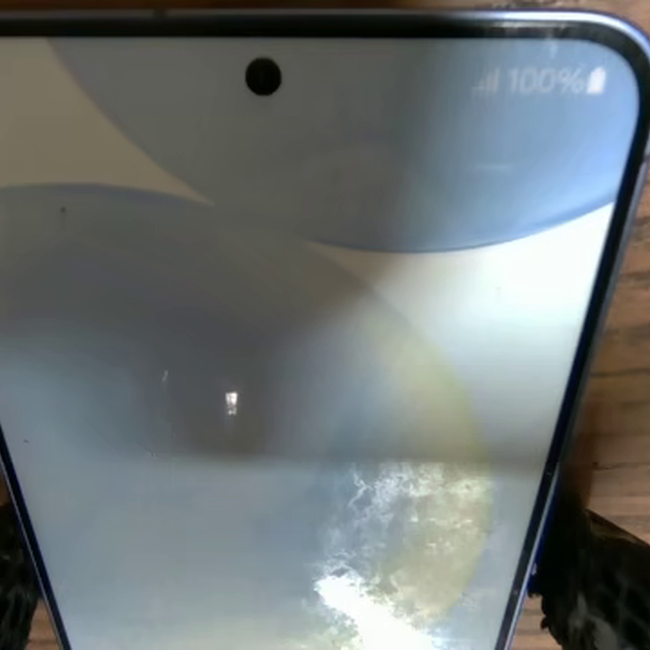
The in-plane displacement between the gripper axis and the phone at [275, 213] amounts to 0.2 cm left and 5.5 cm up.
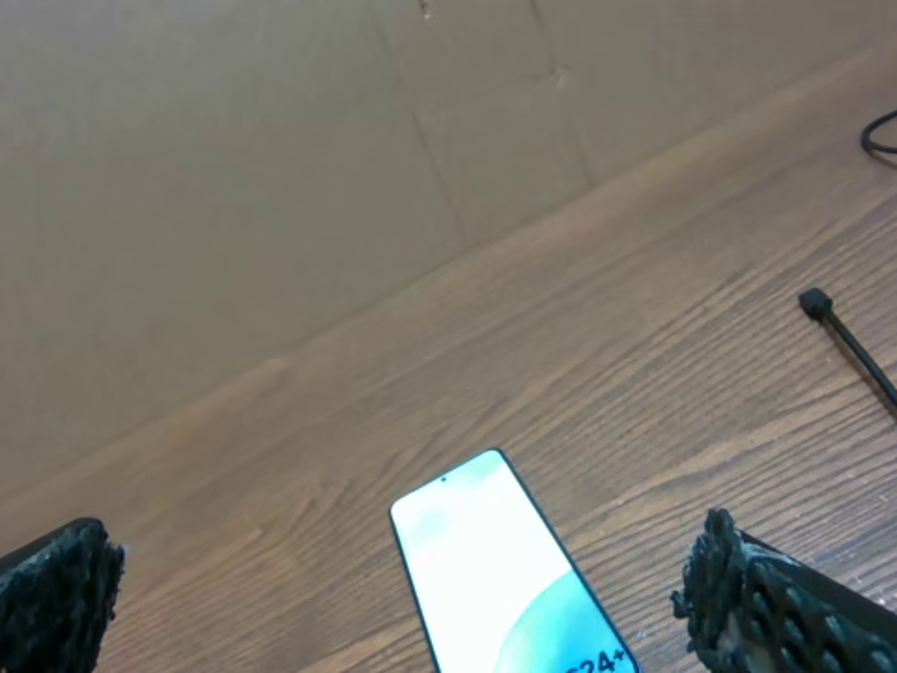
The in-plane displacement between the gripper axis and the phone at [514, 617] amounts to 4.6 cm right and 15.3 cm down.
